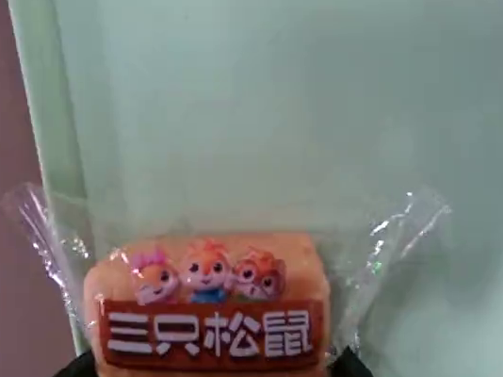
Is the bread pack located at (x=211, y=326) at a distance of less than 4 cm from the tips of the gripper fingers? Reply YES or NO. NO
